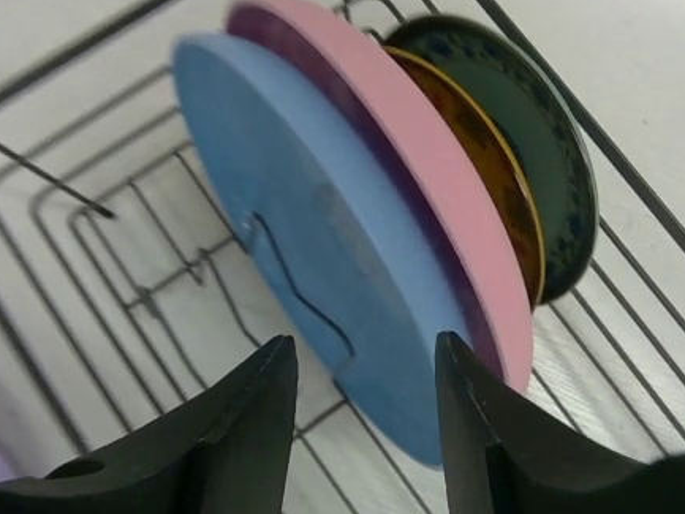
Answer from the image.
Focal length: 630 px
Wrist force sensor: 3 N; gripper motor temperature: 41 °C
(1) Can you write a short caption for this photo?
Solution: A black gripper reaches toward colorful plates standing in a wire dish rack.
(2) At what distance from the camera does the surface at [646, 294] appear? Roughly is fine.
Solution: 14 in
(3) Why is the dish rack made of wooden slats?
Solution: The rack isn't made of wooden slats; it's made of metal wire.
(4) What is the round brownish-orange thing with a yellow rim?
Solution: It's a plate standing on its edge in the rack.
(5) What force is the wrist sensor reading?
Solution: 3 N
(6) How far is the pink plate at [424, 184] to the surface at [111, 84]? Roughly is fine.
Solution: 11 in
